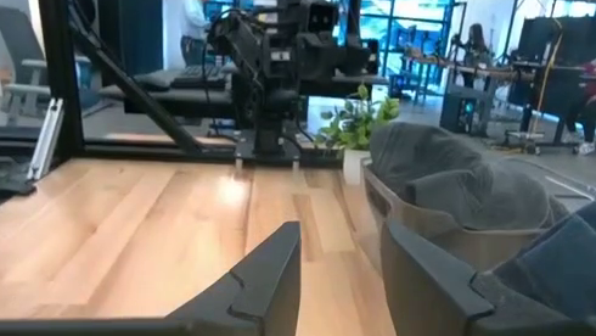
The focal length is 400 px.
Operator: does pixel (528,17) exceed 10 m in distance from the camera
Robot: No
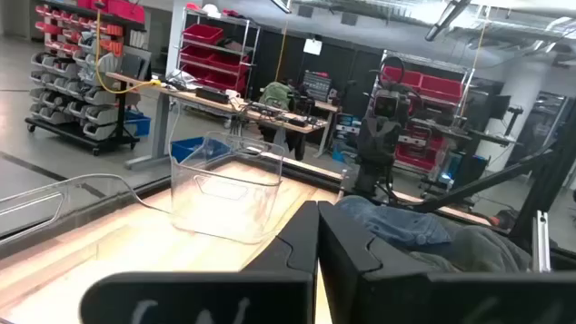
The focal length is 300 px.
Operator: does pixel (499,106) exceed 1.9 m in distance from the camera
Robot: Yes
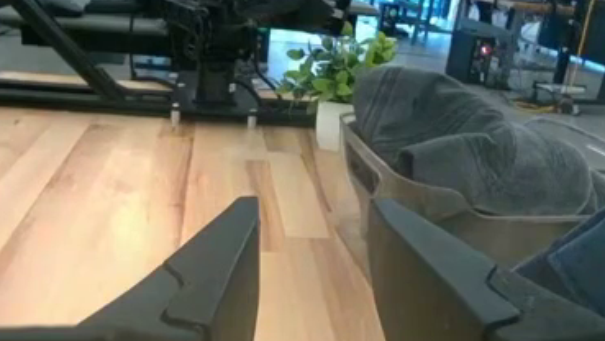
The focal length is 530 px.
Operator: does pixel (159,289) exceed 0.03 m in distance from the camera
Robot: Yes
